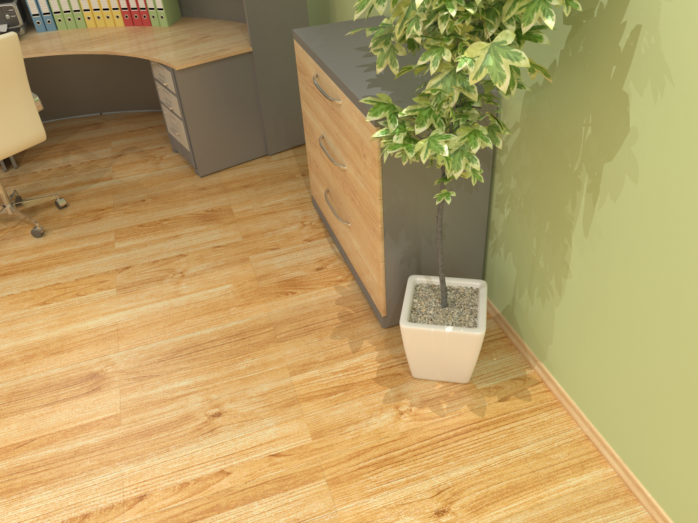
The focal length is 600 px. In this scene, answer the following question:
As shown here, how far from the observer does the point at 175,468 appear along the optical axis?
2098mm

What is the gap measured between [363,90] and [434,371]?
1076mm

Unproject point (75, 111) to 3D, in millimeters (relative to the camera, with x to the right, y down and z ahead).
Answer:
(-2123, -1166, 4688)

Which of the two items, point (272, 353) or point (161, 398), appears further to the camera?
point (272, 353)

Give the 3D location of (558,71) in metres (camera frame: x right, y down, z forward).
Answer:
(0.62, -0.56, 1.79)

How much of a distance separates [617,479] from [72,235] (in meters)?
2.90

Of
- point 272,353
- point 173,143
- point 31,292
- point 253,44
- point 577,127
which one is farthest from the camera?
point 173,143

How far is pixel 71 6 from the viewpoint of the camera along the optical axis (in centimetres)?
404

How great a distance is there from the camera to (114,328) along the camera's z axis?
271cm

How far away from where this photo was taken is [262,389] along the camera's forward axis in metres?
2.36

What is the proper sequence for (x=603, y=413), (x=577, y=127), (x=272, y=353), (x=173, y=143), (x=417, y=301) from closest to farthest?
(x=577, y=127) → (x=603, y=413) → (x=417, y=301) → (x=272, y=353) → (x=173, y=143)

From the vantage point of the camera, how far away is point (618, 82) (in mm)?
1567

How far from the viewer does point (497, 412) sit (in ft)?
7.24

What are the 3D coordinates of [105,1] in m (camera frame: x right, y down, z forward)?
(-1.61, -1.73, 4.00)

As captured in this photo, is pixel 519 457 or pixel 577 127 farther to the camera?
pixel 519 457

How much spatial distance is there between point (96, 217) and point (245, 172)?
0.92 meters

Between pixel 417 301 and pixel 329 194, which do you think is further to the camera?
pixel 329 194

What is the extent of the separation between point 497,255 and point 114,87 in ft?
11.4

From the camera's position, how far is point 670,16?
136 cm

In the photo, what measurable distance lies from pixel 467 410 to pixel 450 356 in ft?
0.69

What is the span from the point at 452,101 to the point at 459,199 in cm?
74

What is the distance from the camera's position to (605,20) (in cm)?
156

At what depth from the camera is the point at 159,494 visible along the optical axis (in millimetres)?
2024
